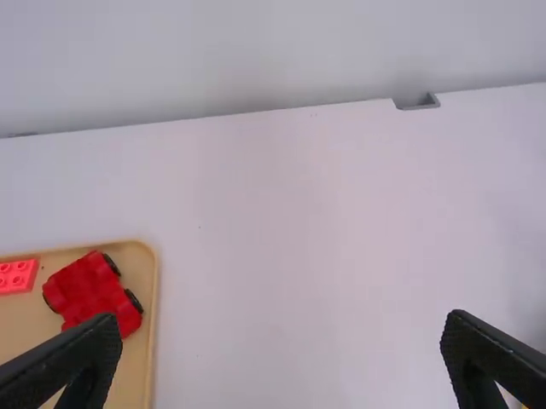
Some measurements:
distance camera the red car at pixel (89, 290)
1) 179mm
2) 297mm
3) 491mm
2) 297mm
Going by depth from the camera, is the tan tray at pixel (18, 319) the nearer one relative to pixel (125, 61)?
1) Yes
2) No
1) Yes
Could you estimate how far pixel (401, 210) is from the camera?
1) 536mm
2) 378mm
2) 378mm
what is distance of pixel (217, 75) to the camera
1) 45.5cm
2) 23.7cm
1) 45.5cm
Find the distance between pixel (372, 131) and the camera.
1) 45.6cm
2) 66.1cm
1) 45.6cm
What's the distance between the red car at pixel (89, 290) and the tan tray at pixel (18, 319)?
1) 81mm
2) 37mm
1) 81mm
